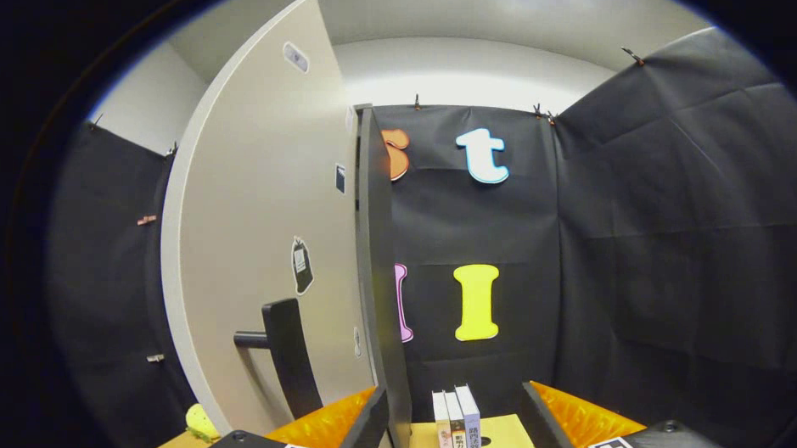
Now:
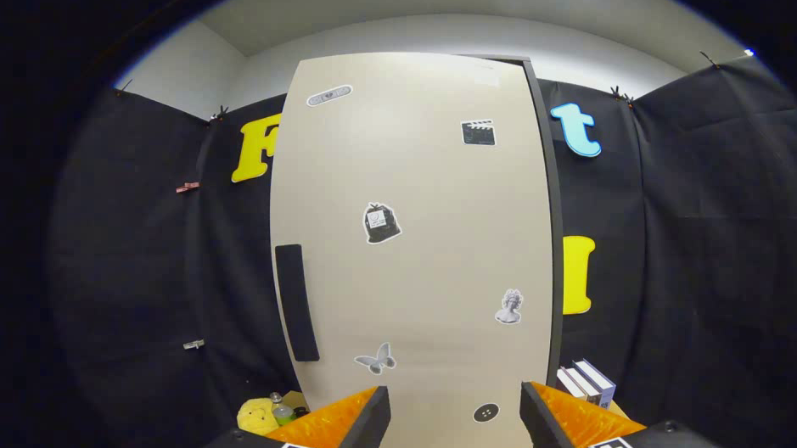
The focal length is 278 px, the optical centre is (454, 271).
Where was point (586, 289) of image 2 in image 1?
[491, 316]
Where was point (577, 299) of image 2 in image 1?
[480, 326]
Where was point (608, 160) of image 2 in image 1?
[518, 184]
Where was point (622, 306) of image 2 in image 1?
[540, 331]
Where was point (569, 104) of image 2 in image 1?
[478, 130]
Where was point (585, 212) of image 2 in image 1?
[488, 240]
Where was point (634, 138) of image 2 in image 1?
[552, 158]
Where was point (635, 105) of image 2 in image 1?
[556, 121]
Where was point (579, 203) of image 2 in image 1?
[482, 231]
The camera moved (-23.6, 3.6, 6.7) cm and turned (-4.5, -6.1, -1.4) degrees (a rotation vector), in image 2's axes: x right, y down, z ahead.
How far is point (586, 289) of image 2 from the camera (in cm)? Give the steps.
Same point in image 1: (491, 316)
Lens distortion: too large to triangulate
Estimated depth ≈ 92.8 cm
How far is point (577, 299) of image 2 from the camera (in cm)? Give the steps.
Same point in image 1: (480, 326)
Lens distortion: too large to triangulate
Estimated depth ≈ 93.0 cm
